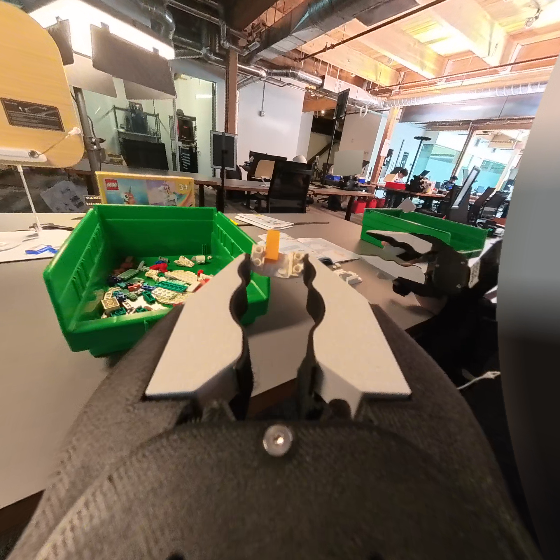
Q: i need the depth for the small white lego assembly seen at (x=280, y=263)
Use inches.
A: 5.5
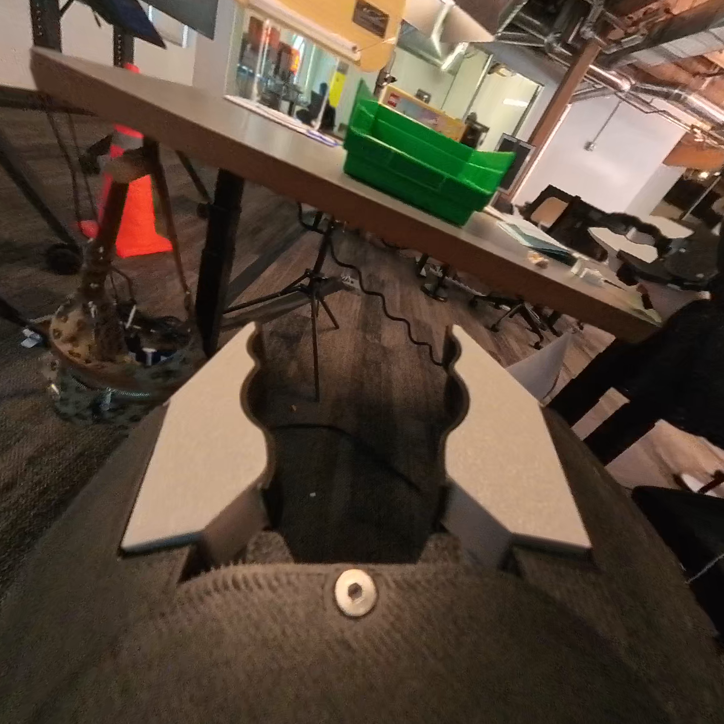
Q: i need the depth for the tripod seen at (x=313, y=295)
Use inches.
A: 52.6
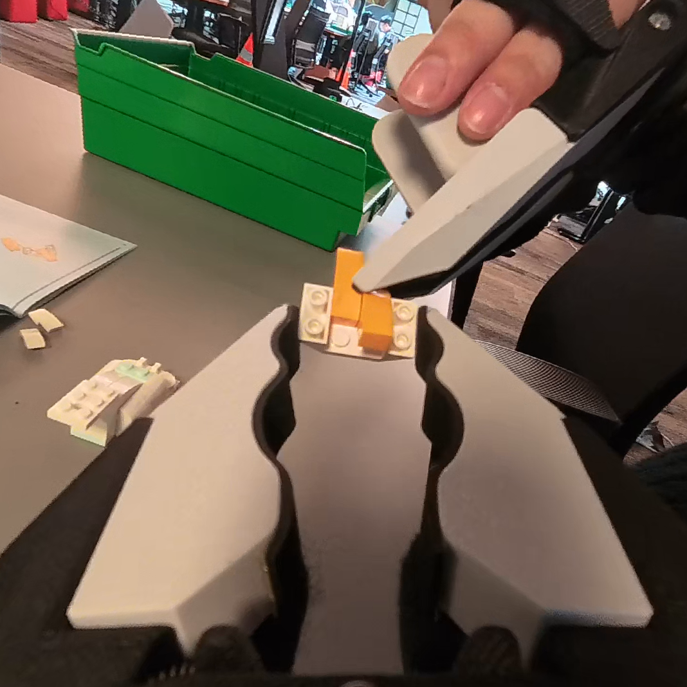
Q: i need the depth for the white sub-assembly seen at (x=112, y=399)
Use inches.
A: 8.8
